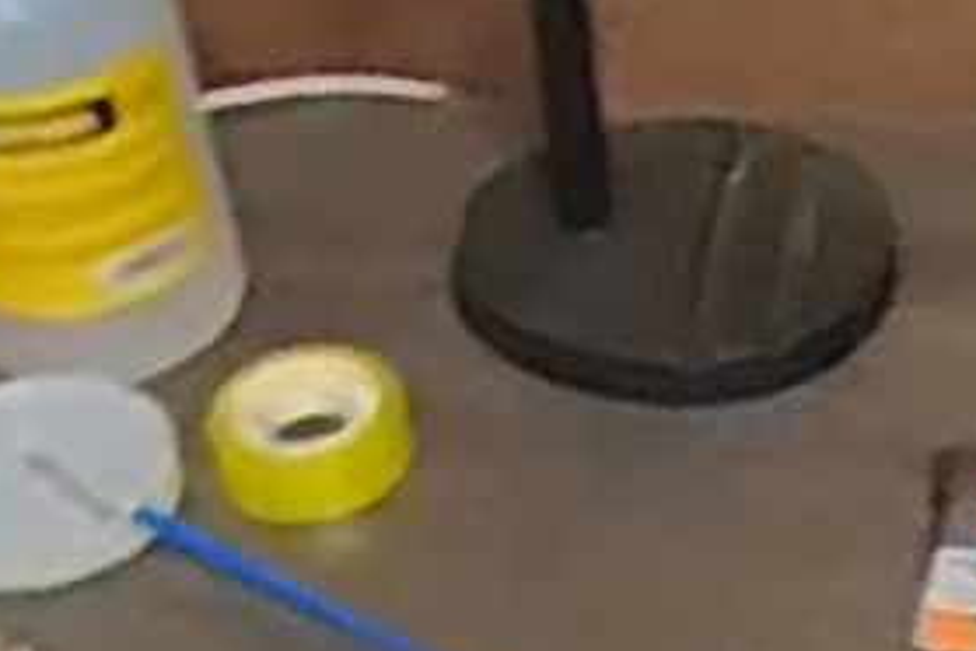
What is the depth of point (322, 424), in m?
0.689
